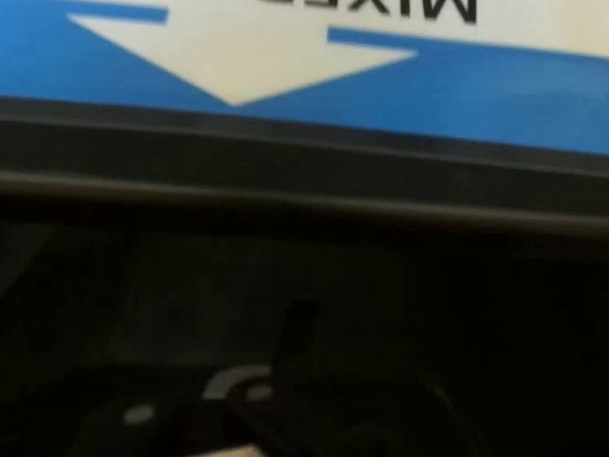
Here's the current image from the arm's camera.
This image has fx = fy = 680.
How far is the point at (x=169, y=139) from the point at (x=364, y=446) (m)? about 0.104 metres
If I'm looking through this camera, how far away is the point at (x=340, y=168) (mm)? about 171 millimetres
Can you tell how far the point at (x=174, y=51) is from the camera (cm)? about 18.9 centimetres
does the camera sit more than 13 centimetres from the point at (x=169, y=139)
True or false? true
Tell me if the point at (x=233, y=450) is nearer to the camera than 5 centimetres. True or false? false
